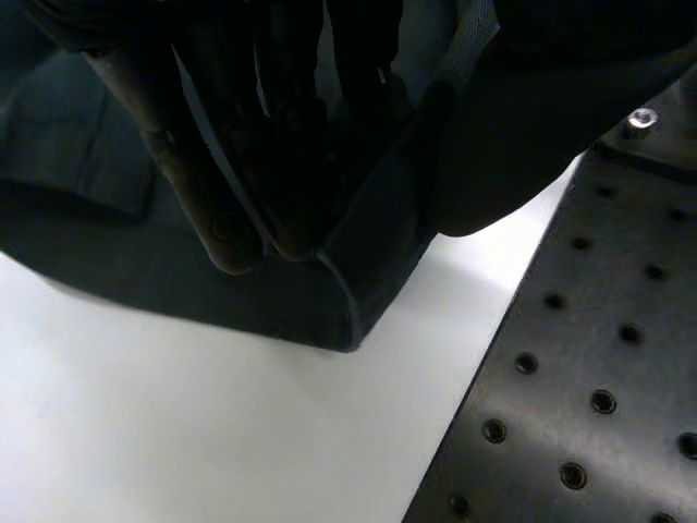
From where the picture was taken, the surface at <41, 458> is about 0.287 meters away.
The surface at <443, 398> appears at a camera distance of 0.255 meters.
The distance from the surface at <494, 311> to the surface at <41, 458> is 0.317 meters.
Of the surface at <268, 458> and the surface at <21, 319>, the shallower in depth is the surface at <268, 458>.
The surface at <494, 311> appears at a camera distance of 0.269 meters.
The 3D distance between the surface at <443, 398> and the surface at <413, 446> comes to 0.033 meters.
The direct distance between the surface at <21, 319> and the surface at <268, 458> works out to 0.234 meters.
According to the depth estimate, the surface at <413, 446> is 0.248 meters from the camera.
